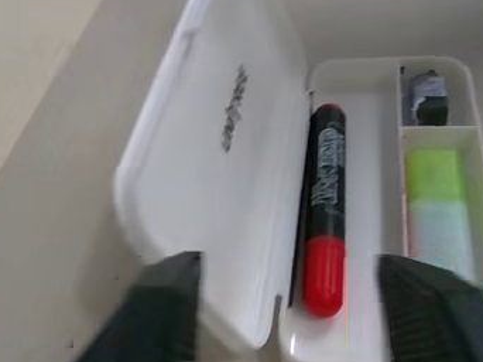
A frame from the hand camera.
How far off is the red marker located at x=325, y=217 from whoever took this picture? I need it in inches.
9.2 in
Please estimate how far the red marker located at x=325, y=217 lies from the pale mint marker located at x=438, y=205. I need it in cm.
5.3 cm
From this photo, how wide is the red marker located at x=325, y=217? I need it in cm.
1.6 cm
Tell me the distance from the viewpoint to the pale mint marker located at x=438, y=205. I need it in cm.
24.5 cm
